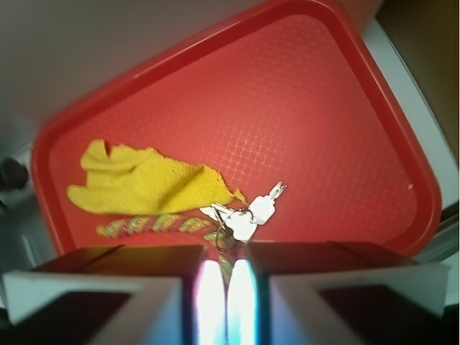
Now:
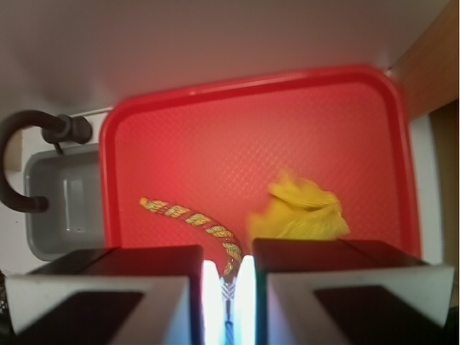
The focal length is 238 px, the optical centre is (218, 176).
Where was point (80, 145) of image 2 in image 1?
[19, 190]
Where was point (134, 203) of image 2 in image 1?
[90, 234]
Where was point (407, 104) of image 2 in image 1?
[350, 14]
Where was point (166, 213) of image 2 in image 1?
[128, 230]
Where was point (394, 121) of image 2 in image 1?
[344, 39]
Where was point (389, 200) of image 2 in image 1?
[371, 127]
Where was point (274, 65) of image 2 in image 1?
[189, 24]
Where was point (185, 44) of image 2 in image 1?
[73, 28]
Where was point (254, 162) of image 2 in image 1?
[206, 138]
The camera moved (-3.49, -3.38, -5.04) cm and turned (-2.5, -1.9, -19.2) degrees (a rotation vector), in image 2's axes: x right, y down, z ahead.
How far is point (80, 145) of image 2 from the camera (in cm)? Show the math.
Same point in image 1: (19, 190)
Lens distortion: too large to triangulate
Estimated depth ≈ 36.4 cm
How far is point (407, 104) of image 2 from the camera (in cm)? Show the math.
Same point in image 1: (350, 14)
Lens distortion: too large to triangulate
Estimated depth ≈ 26.0 cm
